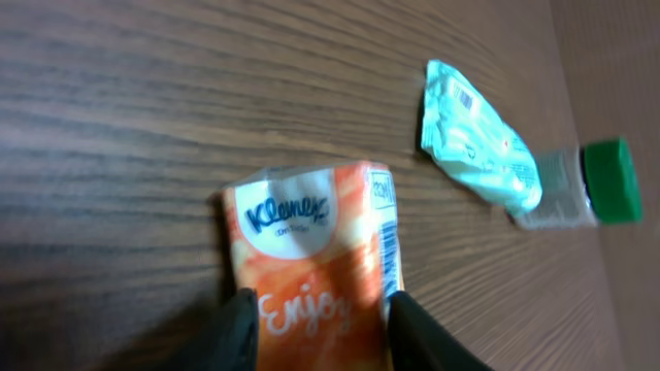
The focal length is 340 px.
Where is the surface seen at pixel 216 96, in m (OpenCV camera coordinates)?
(-0.042, -0.033, 0.126)

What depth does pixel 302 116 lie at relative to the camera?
0.15m

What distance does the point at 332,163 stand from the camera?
0.16 meters

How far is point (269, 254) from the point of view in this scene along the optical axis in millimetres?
97

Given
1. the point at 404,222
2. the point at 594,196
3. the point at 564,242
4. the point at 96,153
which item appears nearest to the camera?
the point at 96,153

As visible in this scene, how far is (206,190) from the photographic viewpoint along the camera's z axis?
0.12 meters

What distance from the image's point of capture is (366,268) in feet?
0.29

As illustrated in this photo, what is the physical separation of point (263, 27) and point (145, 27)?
50mm

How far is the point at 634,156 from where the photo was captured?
0.50m

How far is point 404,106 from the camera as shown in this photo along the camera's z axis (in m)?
0.21

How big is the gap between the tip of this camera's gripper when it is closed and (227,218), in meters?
0.04

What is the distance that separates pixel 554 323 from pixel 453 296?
0.20 metres

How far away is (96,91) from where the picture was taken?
0.327ft

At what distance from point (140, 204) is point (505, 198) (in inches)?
9.02

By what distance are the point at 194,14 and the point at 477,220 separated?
9.01 inches

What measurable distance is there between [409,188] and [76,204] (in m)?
0.16

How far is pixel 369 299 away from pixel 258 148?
0.248ft

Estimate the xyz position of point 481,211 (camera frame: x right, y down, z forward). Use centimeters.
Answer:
(12.1, 2.2, 26.1)

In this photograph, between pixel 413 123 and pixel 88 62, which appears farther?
pixel 413 123

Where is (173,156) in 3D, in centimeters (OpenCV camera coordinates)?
(-5.1, -0.9, 11.2)

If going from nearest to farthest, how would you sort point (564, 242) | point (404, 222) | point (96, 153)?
1. point (96, 153)
2. point (404, 222)
3. point (564, 242)

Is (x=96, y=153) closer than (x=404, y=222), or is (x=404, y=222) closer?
(x=96, y=153)

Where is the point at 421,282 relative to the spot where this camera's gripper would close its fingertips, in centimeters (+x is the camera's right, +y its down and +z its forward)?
(5.5, 2.2, 9.8)

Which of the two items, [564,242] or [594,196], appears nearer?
[594,196]

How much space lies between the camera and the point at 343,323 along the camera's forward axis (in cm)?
8.8

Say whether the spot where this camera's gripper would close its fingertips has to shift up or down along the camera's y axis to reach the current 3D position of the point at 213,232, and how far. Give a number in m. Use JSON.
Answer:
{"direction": "up", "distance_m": 0.018}

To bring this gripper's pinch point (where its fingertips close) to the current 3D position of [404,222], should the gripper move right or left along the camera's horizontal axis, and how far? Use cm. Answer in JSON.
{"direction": "right", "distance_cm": 4.5}
